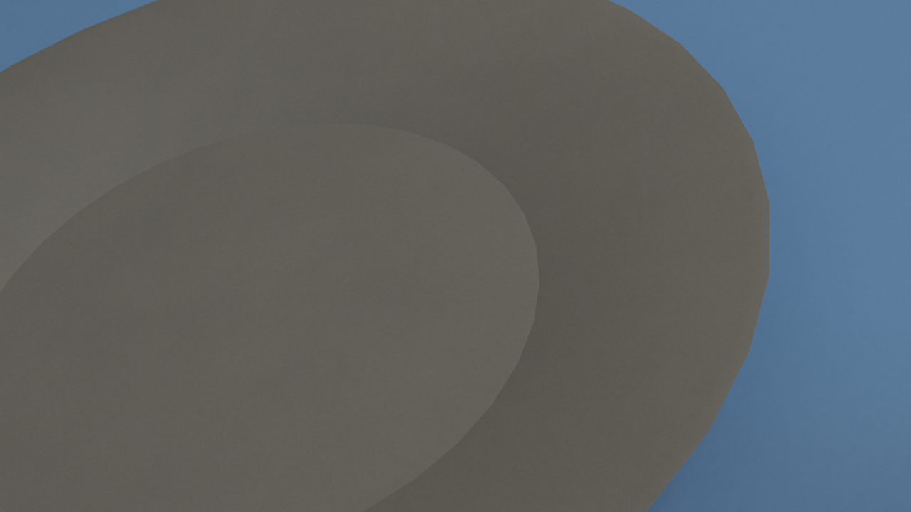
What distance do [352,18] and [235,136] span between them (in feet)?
0.127

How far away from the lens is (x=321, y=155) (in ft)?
1.136

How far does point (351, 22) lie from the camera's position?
0.365 m

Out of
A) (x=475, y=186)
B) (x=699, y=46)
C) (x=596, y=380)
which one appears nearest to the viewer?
(x=596, y=380)

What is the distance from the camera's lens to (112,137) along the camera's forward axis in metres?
0.360

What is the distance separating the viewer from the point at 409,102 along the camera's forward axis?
349mm

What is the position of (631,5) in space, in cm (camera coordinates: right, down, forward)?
(4.1, -5.8, 36.9)

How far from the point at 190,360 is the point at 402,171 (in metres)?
0.062

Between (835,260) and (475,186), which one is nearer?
(835,260)

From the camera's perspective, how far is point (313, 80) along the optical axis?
360 millimetres

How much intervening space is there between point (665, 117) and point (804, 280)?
0.144 ft

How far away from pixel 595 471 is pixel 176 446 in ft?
0.272

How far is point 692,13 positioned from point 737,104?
3.5 cm

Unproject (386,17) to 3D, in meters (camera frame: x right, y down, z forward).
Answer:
(-0.016, -0.054, 0.363)

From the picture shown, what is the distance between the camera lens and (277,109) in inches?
14.13

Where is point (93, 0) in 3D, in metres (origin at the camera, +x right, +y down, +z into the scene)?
(-0.096, -0.068, 0.422)

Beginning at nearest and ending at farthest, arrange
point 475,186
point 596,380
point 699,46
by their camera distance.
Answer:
point 596,380 < point 475,186 < point 699,46

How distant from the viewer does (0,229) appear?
1.134ft

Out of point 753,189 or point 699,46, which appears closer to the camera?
point 753,189

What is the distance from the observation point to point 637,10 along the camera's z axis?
0.367 meters

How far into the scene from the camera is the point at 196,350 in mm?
310

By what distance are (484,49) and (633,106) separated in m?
0.043

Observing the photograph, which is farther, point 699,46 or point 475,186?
point 699,46
